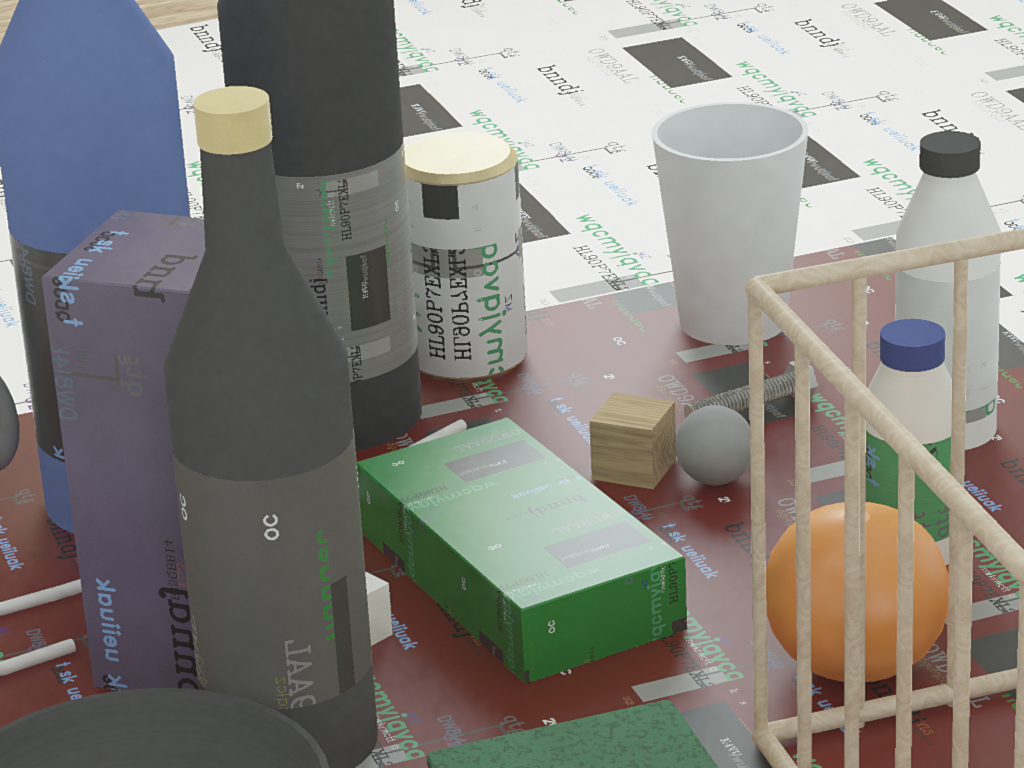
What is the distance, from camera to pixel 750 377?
4.090ft

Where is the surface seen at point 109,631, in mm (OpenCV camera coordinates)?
(-181, 111, 1378)

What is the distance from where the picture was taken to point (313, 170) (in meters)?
1.52

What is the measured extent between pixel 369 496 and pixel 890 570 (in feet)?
0.93

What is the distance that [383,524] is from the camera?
148.3cm

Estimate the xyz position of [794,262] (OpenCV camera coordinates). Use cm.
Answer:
(16.3, -7.0, 177.4)

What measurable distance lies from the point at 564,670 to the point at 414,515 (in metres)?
0.11

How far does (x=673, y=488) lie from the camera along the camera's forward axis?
1539mm

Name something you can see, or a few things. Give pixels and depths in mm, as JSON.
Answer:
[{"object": "ball", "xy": [713, 445], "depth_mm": 1515}, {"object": "bottle", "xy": [267, 456], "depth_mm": 1245}]

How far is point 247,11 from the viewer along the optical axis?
58.86 inches

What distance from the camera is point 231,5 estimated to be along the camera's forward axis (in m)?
1.50

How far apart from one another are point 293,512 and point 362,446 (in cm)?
33.3

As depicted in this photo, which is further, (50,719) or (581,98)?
(581,98)

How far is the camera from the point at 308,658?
1290 millimetres

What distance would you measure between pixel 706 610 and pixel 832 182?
205.5 centimetres

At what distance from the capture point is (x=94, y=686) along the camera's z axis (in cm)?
139.6

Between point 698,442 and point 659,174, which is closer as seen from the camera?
point 698,442

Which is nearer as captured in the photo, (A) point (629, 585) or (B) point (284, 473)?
(B) point (284, 473)
